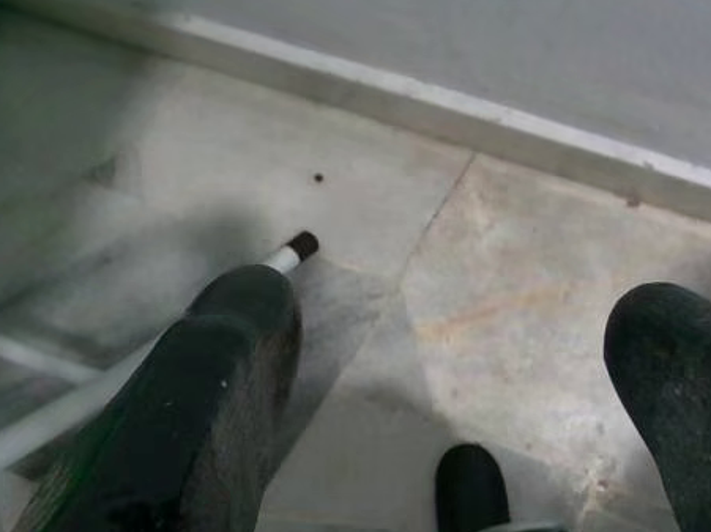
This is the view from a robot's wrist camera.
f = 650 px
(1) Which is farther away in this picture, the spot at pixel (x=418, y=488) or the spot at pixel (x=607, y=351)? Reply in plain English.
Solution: the spot at pixel (x=418, y=488)
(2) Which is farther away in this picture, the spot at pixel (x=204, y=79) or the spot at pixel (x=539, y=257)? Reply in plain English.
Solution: the spot at pixel (x=204, y=79)
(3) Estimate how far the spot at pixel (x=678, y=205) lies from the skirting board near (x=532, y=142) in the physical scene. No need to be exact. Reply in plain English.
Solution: Around 17 centimetres.
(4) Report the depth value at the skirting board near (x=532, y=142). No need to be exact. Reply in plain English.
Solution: Roughly 62 centimetres.
